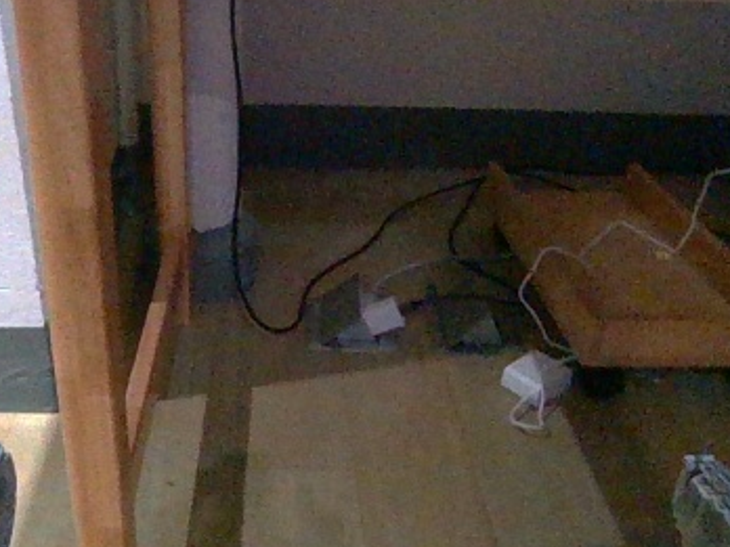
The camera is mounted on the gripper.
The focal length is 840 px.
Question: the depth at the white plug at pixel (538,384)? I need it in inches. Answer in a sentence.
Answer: The white plug at pixel (538,384) has a depth from the camera of 37.7 in.

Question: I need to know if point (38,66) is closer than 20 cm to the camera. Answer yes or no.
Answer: No.

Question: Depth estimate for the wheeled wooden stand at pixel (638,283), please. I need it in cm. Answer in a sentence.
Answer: The wheeled wooden stand at pixel (638,283) lies at roughly 108.8 cm from the camera.

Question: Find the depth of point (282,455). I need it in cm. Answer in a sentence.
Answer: The camera sees point (282,455) at a depth of 85.0 cm.

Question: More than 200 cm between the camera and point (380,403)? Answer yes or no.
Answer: No.

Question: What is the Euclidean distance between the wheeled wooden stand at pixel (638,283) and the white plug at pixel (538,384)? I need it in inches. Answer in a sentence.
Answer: The straight-line distance between the wheeled wooden stand at pixel (638,283) and the white plug at pixel (538,384) is 8.9 in.

